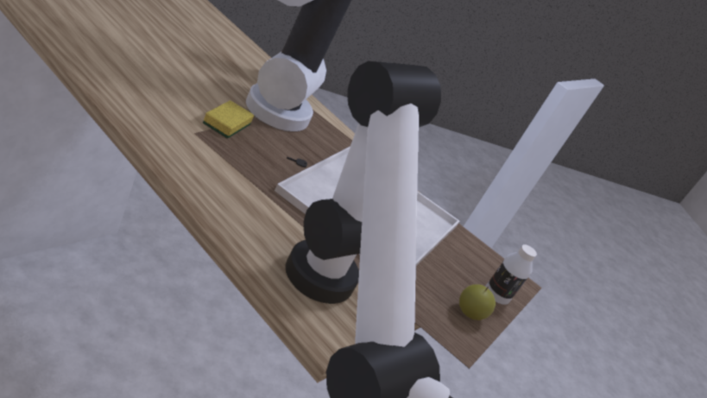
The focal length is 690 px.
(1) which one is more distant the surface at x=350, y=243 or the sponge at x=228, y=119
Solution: the sponge at x=228, y=119
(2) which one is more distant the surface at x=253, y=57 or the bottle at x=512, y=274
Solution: the surface at x=253, y=57
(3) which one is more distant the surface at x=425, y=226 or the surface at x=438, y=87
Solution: the surface at x=425, y=226
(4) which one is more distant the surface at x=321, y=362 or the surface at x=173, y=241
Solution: the surface at x=173, y=241
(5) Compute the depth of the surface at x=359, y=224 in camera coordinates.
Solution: 1.03 meters
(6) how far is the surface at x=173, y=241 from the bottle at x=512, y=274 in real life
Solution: 1.49 meters
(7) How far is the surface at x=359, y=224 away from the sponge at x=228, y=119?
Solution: 0.45 meters
